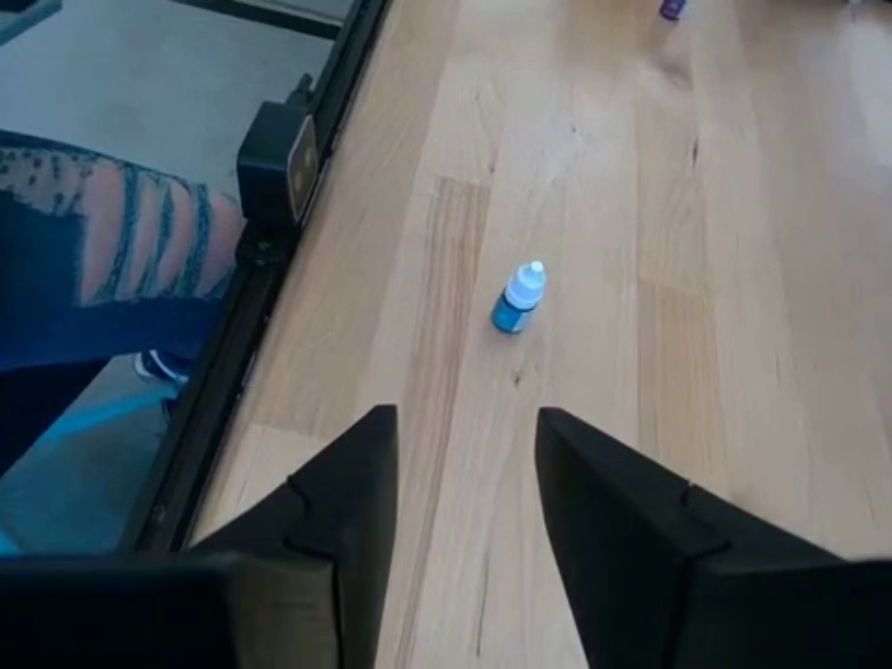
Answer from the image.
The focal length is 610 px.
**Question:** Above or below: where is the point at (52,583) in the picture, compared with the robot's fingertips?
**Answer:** The point at (52,583) appears below the robot's fingertips in the picture.

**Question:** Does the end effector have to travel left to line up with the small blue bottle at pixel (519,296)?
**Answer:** No.

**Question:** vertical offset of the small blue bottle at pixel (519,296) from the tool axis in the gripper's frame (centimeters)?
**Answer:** It's 3.2 centimeters down in the gripper's frame.

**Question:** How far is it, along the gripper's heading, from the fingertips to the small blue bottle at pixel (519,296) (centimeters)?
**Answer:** It's 18.6 centimeters.

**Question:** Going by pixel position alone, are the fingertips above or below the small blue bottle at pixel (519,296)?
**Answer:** In the image, the fingertips are below the small blue bottle at pixel (519,296).

